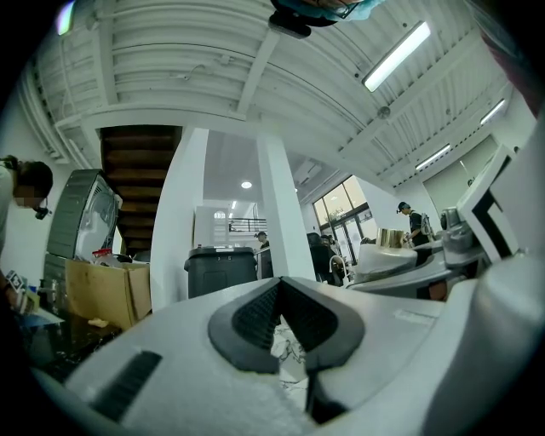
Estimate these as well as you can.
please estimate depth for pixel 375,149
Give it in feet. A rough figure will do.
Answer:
roughly 7 feet
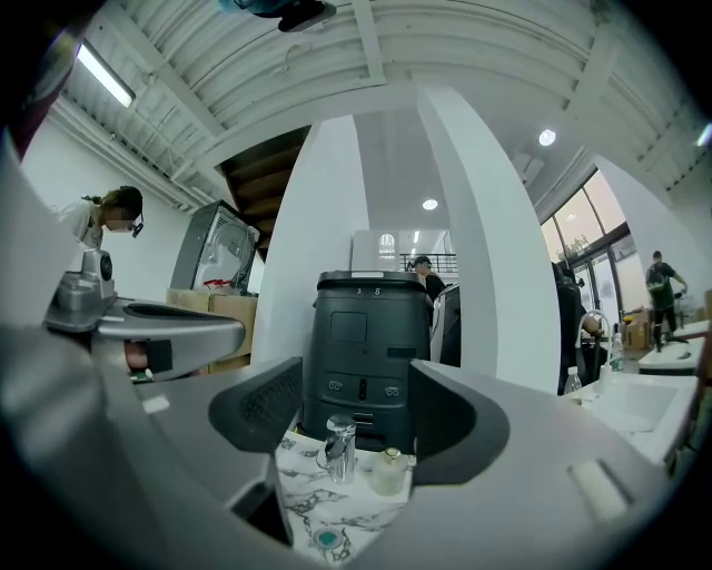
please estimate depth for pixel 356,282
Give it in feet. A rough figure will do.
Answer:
roughly 2 feet
